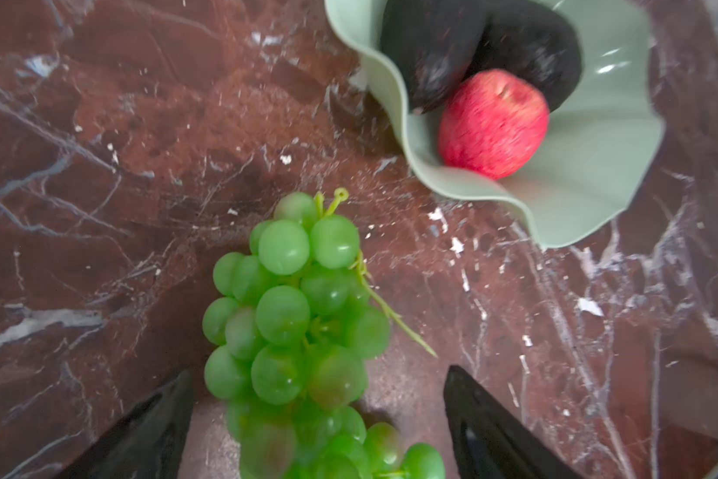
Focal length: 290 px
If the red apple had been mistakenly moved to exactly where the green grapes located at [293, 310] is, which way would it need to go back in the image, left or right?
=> right
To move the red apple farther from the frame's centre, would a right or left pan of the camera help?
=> left
